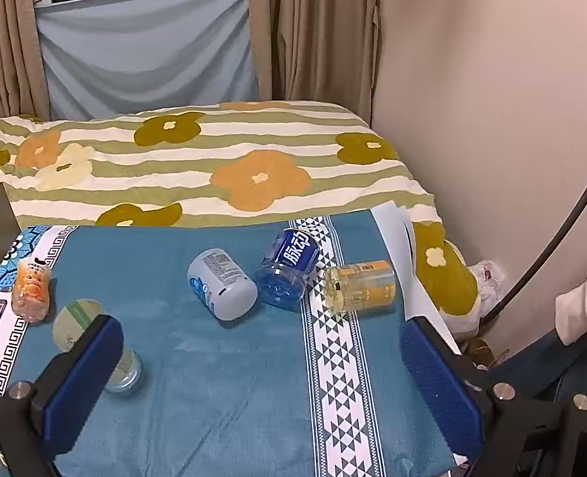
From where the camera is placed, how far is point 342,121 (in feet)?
4.184

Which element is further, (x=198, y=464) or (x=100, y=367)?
(x=198, y=464)

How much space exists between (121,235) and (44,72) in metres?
1.452

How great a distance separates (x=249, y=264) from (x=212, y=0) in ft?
4.548

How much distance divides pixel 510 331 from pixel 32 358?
3.414 ft

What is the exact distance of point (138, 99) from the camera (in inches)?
57.42

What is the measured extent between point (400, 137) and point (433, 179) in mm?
279

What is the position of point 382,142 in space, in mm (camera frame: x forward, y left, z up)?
(1120, -322, 338)

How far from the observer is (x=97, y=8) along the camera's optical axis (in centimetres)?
107.3

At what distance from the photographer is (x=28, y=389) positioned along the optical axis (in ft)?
0.187

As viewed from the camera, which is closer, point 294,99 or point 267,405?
point 267,405

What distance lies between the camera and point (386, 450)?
0.293 meters

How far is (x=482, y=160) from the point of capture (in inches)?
32.68

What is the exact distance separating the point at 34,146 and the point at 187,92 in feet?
2.645

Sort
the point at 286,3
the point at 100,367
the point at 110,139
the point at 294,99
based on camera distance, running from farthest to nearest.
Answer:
the point at 294,99 > the point at 286,3 > the point at 110,139 > the point at 100,367

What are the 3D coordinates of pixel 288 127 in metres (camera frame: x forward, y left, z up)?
(1.174, 0.014, 0.406)

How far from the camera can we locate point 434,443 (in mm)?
293

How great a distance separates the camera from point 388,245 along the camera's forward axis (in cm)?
51.6

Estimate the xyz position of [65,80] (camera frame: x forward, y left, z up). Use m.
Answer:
(1.261, 1.157, 0.817)

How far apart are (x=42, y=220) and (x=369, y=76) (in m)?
1.446

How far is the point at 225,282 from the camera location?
0.375m

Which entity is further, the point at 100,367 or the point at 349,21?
the point at 349,21

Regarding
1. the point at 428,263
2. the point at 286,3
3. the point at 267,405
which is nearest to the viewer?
the point at 267,405
